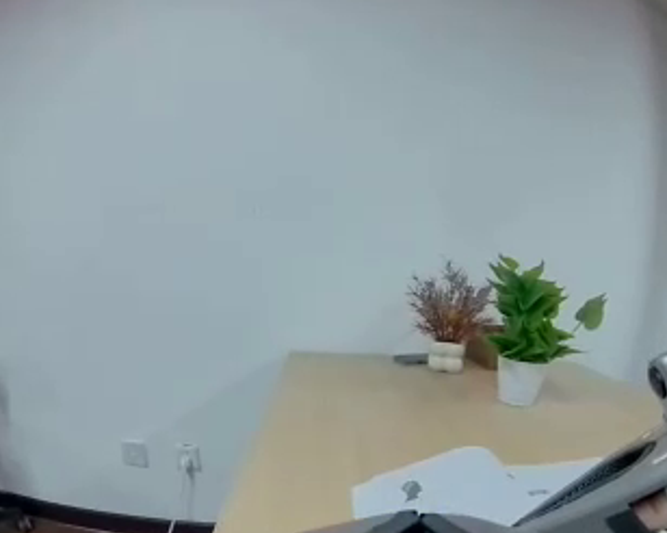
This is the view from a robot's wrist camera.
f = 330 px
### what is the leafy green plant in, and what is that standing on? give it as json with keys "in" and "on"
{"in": "white pot", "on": "wooden table"}

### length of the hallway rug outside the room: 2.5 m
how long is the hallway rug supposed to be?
2.5 m

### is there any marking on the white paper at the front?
yeah, there's a small dark grey printed shape on it.

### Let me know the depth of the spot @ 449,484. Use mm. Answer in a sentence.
I'd estimate 255 mm.

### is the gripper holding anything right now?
nothing that i can see

